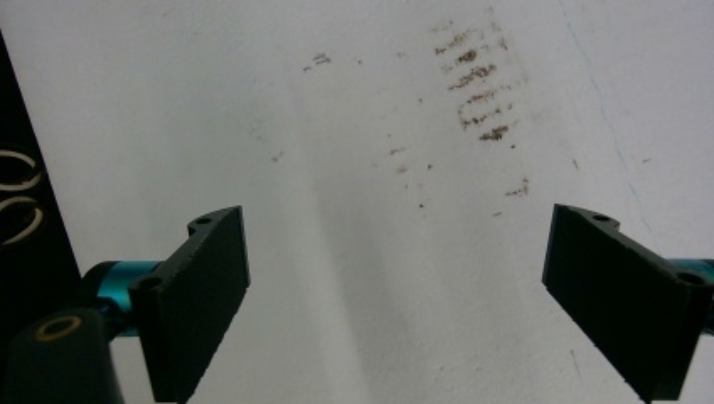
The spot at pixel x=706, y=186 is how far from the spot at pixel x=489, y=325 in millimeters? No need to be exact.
140
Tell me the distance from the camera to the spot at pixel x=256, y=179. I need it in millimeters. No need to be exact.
198
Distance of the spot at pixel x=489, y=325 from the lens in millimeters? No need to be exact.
194
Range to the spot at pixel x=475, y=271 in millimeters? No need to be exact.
196
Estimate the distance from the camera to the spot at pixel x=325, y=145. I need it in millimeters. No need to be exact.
199
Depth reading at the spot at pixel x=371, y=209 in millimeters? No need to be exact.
197
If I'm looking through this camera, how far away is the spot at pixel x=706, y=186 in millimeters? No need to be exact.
197
